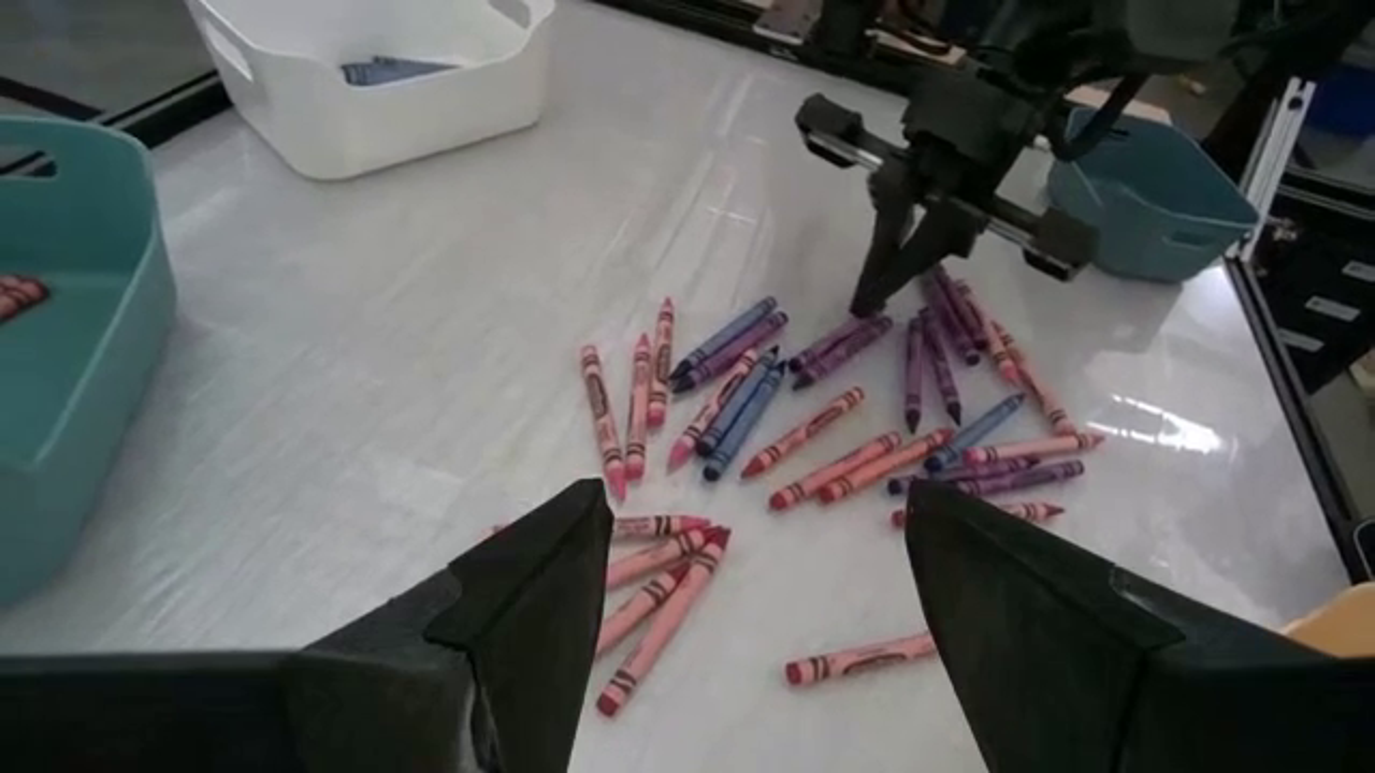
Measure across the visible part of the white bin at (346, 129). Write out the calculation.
Real size: about 20.5 cm
Edges: (228, 90), (544, 90)
Apparent size = 544 - 228 = 316 px
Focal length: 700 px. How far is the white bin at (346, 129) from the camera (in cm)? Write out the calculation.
Depth = focal length * real size / apparent size = 700 * 20.5 / 316 = 45.4 cm
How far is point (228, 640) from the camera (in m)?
0.251
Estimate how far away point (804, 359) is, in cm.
40.5
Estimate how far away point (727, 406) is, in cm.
36.7
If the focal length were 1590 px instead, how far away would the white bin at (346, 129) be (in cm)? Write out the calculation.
Depth = focal length * real size / apparent size = 1590 * 20.5 / 316 = 103.1 cm
